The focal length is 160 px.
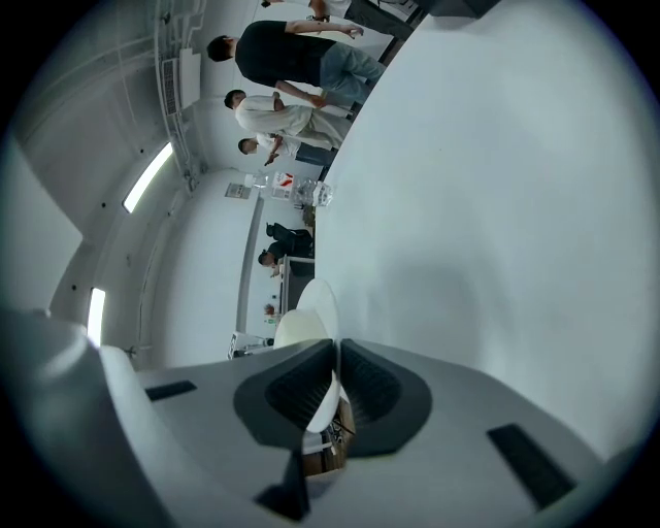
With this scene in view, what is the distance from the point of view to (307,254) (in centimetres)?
257.9

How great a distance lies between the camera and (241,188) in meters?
3.040

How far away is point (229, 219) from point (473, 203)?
3568mm

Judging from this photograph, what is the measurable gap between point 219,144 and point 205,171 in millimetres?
807

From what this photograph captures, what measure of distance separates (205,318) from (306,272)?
6.195 ft

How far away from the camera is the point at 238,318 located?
90.90 inches

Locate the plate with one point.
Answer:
[310,315]

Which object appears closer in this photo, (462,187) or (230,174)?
(462,187)

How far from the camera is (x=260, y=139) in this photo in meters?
1.792

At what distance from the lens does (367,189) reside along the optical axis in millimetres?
232

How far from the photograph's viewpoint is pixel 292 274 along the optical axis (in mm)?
2833

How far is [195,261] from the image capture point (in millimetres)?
2243

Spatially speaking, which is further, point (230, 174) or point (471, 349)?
point (230, 174)

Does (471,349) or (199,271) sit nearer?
(471,349)

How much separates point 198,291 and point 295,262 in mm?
1824

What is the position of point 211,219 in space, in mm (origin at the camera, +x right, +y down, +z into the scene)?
(-2467, -876, 2576)

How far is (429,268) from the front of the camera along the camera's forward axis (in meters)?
0.125

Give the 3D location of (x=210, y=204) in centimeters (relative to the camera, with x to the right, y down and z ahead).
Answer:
(-261.2, -122.2, 264.6)
